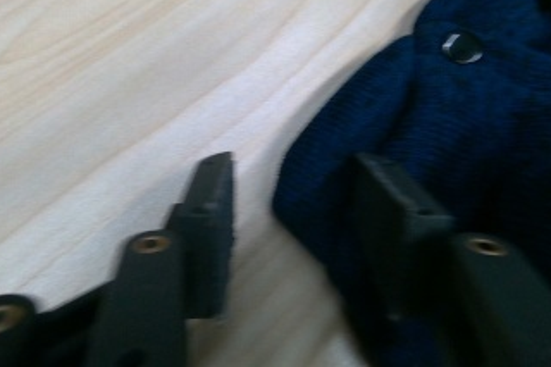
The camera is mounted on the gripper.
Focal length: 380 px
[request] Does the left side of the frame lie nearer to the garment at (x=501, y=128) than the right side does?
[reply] no
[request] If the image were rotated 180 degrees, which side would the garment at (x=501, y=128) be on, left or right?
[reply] left
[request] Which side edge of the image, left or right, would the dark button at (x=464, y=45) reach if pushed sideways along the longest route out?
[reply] left
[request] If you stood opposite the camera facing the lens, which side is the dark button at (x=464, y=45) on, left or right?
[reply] left
